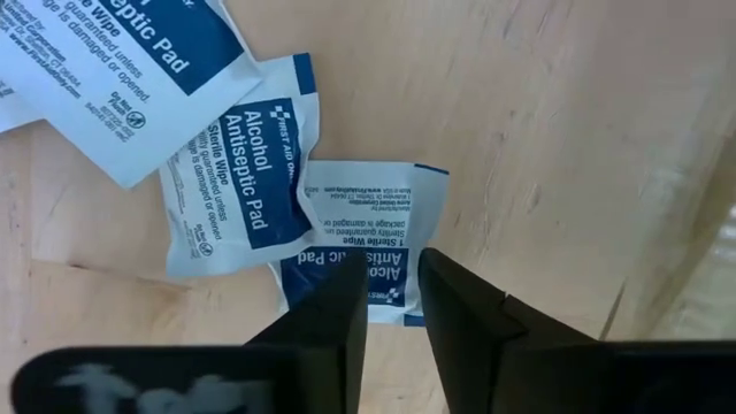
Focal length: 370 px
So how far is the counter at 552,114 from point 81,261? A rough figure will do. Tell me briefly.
The real-world distance between the counter at 552,114 and point 81,261 is approximately 13 centimeters.

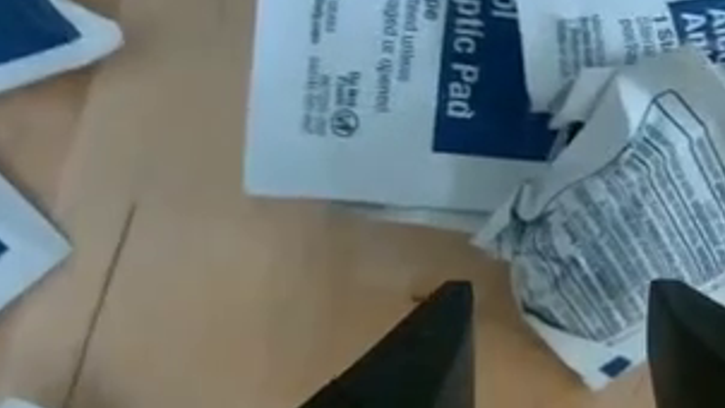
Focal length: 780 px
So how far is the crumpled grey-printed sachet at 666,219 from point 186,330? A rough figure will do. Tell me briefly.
The real-world distance between the crumpled grey-printed sachet at 666,219 and point 186,330 is approximately 7 centimeters.

